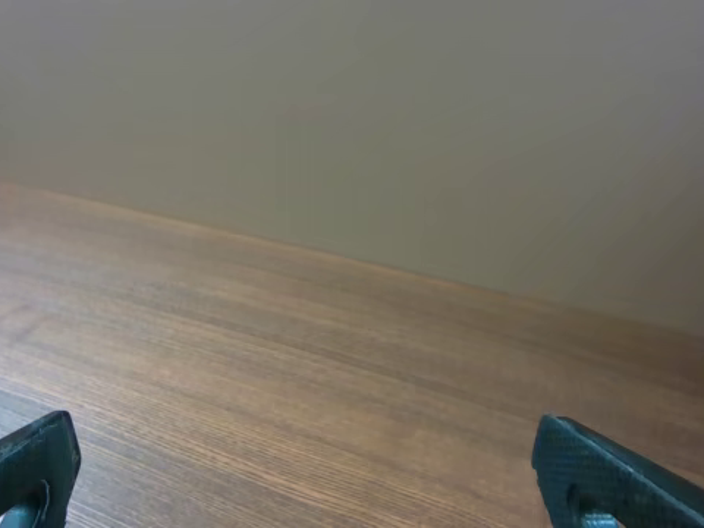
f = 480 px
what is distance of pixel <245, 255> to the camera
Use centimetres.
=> Estimated at 60.8 centimetres.
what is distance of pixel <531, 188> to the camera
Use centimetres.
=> Estimated at 55.3 centimetres.
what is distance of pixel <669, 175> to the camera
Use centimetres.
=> Estimated at 51.3 centimetres.
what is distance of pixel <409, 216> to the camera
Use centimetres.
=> Estimated at 60.3 centimetres.
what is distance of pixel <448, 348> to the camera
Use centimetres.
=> Estimated at 47.9 centimetres.
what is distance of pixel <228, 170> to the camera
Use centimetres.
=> Estimated at 64.1 centimetres.
